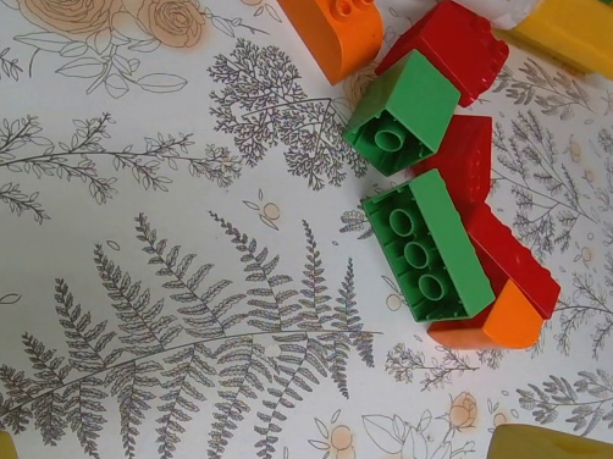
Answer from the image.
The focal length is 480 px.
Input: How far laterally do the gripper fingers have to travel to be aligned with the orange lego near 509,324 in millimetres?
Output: Right by 115 mm.
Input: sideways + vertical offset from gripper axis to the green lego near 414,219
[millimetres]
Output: Right by 72 mm, then up by 4 mm.
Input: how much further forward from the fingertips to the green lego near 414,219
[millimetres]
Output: 126 mm.
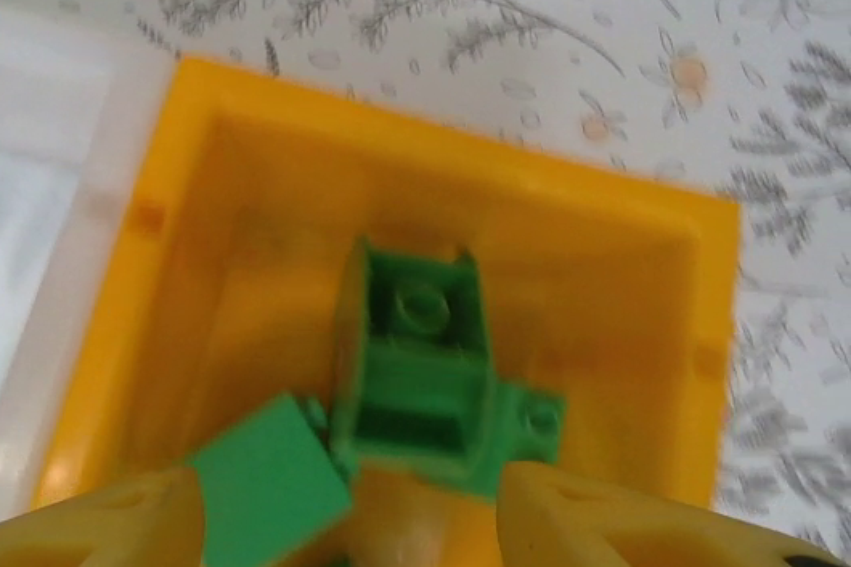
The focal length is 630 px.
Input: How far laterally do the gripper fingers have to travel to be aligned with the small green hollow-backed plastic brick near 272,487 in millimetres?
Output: Left by 18 mm.
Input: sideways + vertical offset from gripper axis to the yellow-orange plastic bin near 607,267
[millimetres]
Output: Right by 65 mm, then up by 3 mm.
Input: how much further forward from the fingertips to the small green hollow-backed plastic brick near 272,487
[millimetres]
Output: 40 mm.
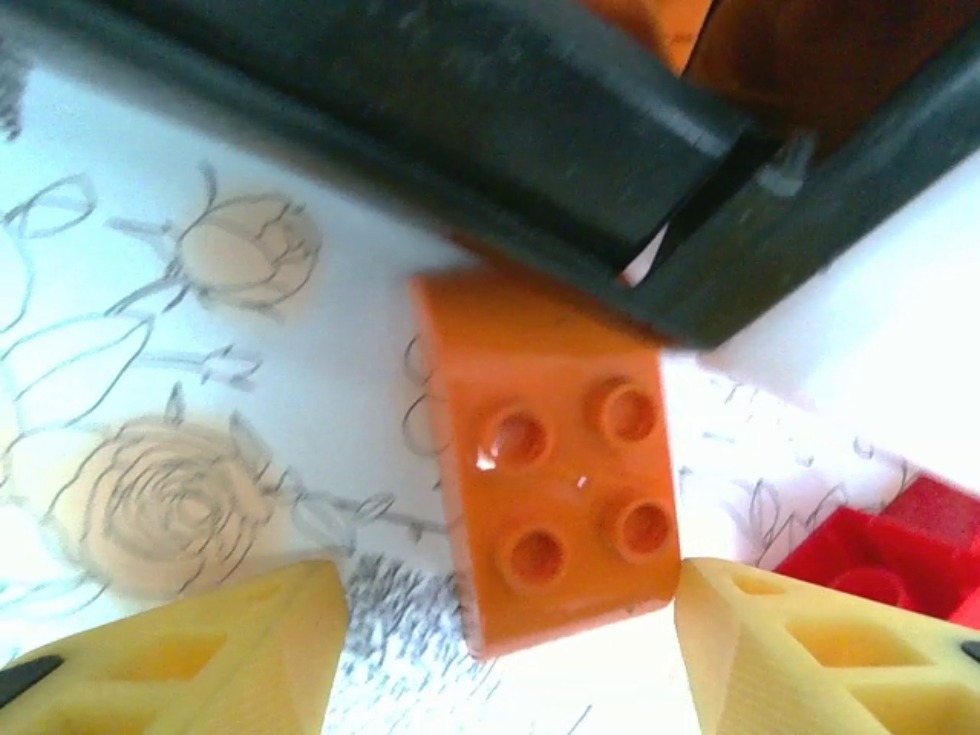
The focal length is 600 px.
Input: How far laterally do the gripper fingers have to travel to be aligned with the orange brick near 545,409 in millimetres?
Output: Right by 5 mm.
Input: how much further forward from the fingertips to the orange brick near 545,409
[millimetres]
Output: 5 mm.
